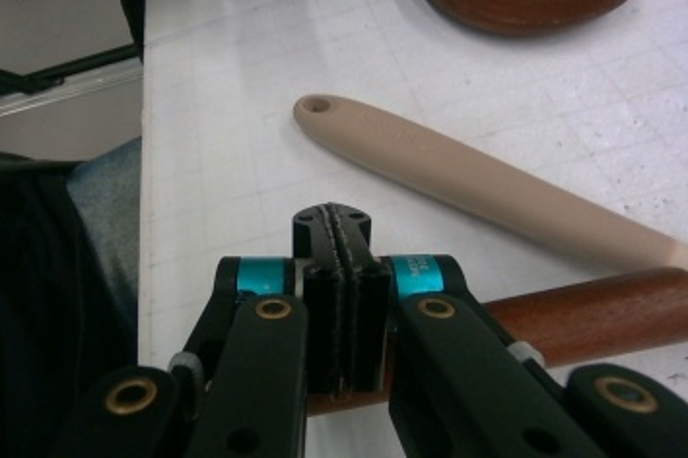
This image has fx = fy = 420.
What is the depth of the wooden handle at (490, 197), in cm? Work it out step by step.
Real span ≈ 1.8 cm
Edges: (482, 216), (505, 164)
Span in the image = √((505 − 482)² + (216 − 164)²) = 57 px
Distance = focal length × real span / span in the image = 420 × 1.8 / 57 = 13.3 cm
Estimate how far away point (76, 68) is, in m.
1.366
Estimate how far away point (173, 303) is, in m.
0.154
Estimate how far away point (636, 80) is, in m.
0.161
